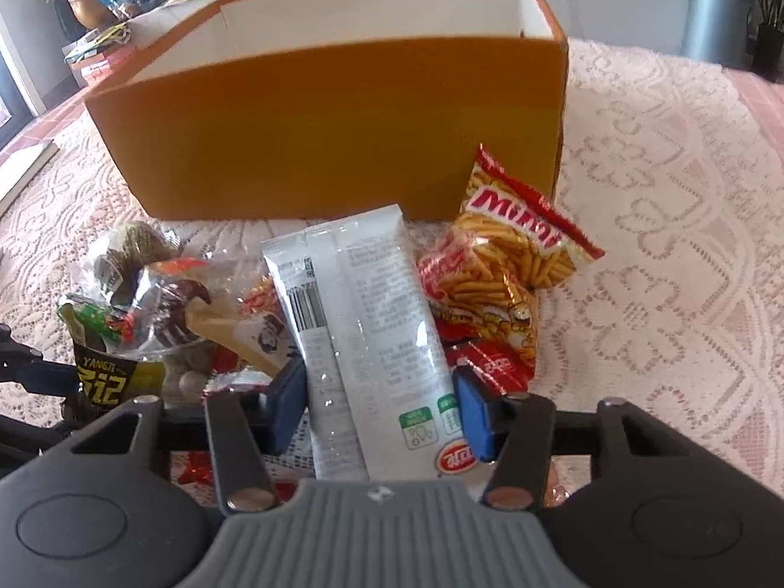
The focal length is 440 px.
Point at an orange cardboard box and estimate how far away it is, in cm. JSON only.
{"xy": [337, 93], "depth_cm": 20.2}
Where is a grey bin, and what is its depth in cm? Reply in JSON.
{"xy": [710, 17], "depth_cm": 94.8}
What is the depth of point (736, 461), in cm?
13.9
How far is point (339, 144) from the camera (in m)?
0.226
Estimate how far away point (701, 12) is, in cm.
96.8
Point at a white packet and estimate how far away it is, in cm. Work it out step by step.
Location: (383, 333)
Edge pixels: (341, 376), (440, 343)
Apparent size = sqrt((440 - 341)^2 + (376 - 343)^2) = 104 px
Actual size: about 3.1 cm
Depth = focal length * actual size / apparent size = 440 * 3.1 / 104 = 13.1 cm
